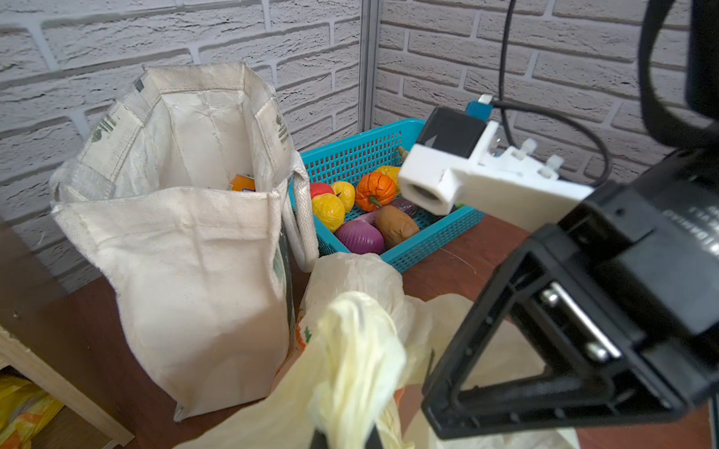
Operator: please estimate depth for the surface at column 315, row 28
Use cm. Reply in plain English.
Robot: The surface at column 315, row 28 sits 61.4 centimeters from the camera.
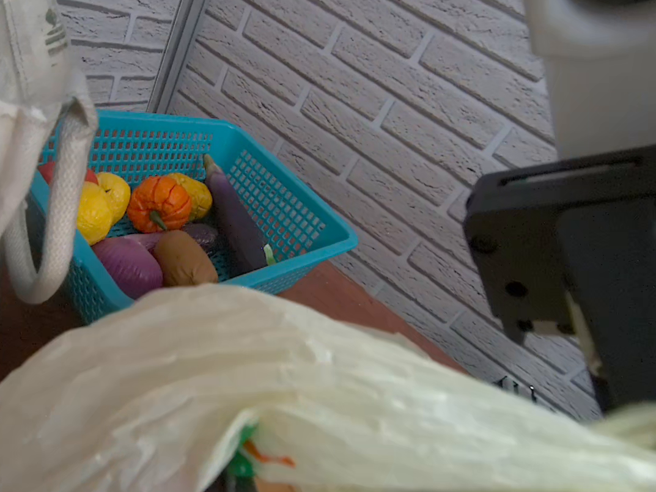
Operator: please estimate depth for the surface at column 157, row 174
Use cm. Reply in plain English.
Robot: The surface at column 157, row 174 sits 51.7 centimeters from the camera.
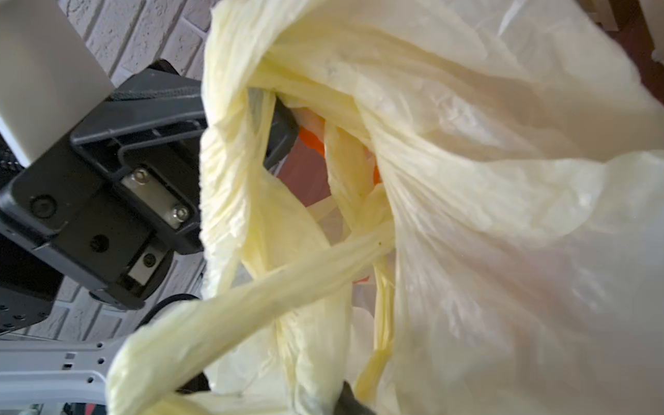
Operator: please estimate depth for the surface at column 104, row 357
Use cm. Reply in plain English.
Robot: The surface at column 104, row 357 sits 39.0 centimeters from the camera.
